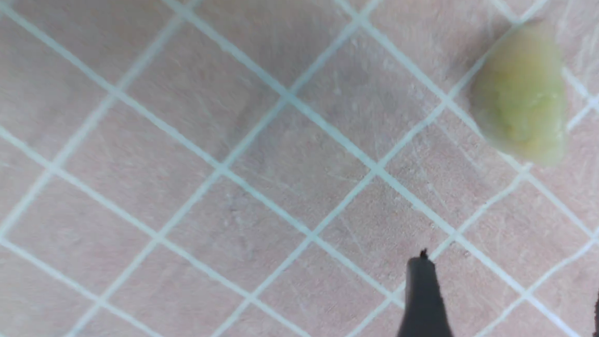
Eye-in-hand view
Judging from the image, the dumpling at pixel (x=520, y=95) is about 2.1 inches long.
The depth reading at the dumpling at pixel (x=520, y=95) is 6.7 inches.
